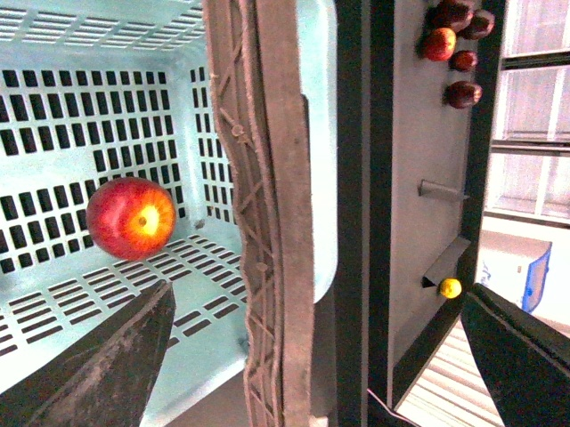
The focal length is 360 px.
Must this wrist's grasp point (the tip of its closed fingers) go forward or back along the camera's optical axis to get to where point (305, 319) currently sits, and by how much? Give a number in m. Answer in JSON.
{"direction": "forward", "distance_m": 0.029}

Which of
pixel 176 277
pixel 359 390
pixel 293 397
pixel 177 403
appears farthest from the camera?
pixel 359 390

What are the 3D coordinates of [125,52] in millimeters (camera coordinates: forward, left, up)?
(345, 156, 162)

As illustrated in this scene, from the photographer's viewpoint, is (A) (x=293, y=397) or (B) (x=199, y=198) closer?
(A) (x=293, y=397)

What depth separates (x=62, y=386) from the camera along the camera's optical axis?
2.38 inches

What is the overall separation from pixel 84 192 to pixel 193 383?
0.221 meters

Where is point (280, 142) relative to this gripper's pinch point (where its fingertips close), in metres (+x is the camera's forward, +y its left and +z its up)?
(0.005, 0.010, 0.044)

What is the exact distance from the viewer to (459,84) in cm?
100.6

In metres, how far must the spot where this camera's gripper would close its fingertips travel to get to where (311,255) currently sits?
0.022

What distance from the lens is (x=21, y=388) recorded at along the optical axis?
0.061 metres

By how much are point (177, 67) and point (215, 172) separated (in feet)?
0.400

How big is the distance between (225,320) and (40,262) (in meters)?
0.187

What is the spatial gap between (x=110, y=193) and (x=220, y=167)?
0.122 m

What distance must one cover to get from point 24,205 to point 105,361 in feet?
1.047

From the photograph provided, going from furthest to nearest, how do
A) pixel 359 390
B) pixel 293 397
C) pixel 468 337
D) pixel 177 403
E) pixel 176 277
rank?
pixel 359 390
pixel 176 277
pixel 177 403
pixel 293 397
pixel 468 337

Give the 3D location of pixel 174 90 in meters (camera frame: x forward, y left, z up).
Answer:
(0.398, 0.124, 0.143)

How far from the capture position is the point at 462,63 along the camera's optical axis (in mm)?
1012

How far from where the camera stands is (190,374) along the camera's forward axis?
249 millimetres

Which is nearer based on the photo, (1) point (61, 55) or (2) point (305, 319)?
(2) point (305, 319)

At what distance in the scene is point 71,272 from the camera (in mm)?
345

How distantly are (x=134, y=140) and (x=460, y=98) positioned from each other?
0.945 m

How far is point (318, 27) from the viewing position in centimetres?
28.8

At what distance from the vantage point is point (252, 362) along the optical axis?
0.142m

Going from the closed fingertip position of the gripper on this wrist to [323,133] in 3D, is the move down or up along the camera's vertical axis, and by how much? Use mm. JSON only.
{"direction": "up", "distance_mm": 95}

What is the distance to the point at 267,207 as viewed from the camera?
0.112m

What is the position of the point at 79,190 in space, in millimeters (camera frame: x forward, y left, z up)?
(345, 200, 26)
